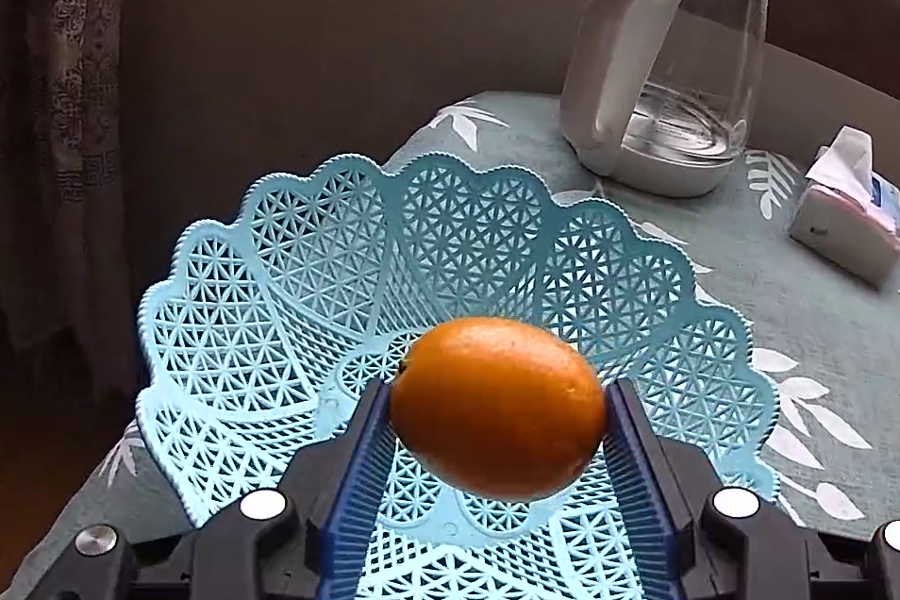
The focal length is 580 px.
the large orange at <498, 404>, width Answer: 4.1cm
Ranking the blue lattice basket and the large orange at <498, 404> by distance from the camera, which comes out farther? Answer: The blue lattice basket
